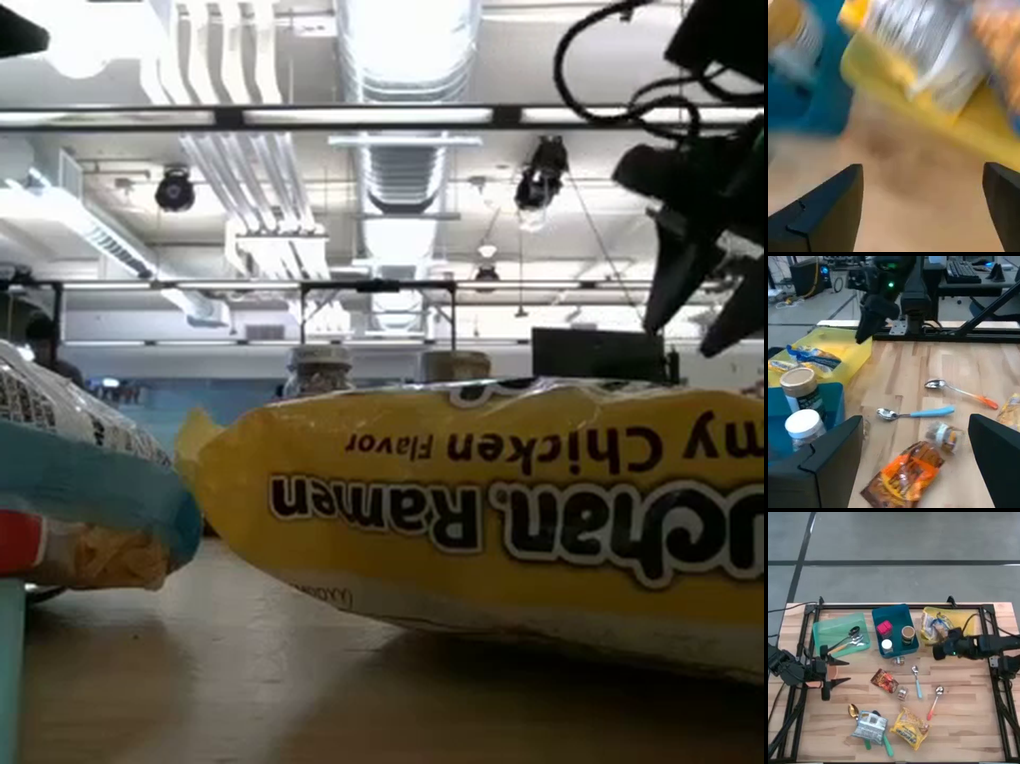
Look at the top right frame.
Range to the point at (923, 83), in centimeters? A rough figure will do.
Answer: 19 centimeters from the camera.
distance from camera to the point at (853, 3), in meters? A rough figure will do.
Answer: Depth: 0.17 meters.
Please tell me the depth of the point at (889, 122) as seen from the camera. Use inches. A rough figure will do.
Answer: 10 inches or so.
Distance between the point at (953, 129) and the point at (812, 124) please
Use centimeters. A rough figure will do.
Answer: Approximately 11 centimeters.
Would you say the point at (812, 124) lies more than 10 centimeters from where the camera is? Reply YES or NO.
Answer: YES
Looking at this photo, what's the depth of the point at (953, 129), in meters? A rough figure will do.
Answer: About 0.22 meters.
